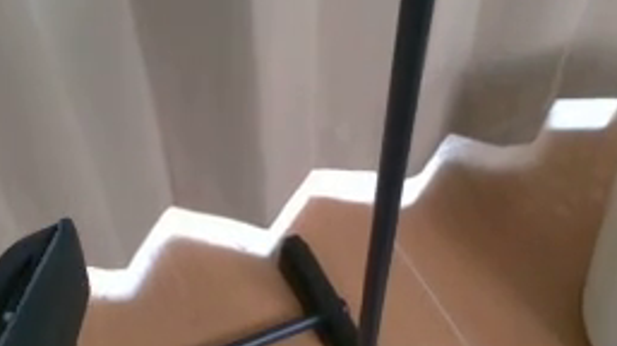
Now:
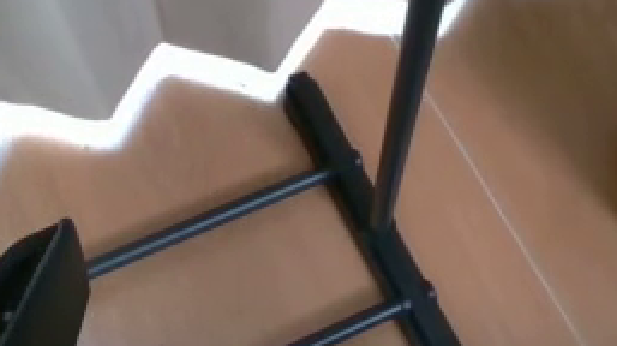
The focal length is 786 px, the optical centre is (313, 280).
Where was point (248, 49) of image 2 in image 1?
[246, 208]
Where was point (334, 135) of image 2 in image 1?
[323, 287]
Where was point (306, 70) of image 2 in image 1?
[297, 233]
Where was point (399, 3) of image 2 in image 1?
[377, 180]
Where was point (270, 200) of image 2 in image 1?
[265, 342]
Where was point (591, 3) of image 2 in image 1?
[541, 181]
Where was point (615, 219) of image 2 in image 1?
out of view
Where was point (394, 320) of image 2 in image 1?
out of view
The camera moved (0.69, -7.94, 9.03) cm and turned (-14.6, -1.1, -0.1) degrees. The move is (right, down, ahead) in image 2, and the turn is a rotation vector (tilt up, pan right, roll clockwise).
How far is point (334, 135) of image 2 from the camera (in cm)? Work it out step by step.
Match in image 1: (323, 287)
Lens distortion: small
With the camera's turn undone = (323, 287) rotated by (14.6, 1.1, 0.1) degrees = (339, 83)
Parallax in y = 83 - 135 = -52 px
Pixels from centre = 83 - 280 = -197 px
Depth = (focal length · move down - pixels from centre · move ahead) / parallax = (786 · (-7.94) - (-197) · 9.03) / (-52) = (-6240.84 - (-1778.91)) / (-52) = -4461.93 / (-52) = 85.8 cm
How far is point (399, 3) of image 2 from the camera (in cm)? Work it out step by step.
Match in image 1: (377, 180)
Lens distortion: small
With the camera's turn undone = (377, 180) rotated by (14.6, 1.1, 0.1) degrees = (398, -35)
Parallax in y = -35 - 3 = -38 px
Pixels from centre = -35 - 280 = -315 px
Depth = (focal length · move down - pixels from centre · move ahead) / parallax = (786 · (-7.94) - (-315) · 9.03) / (-38) = (-6240.84 - (-2844.45)) / (-38) = -3396.39 / (-38) = 89.4 cm
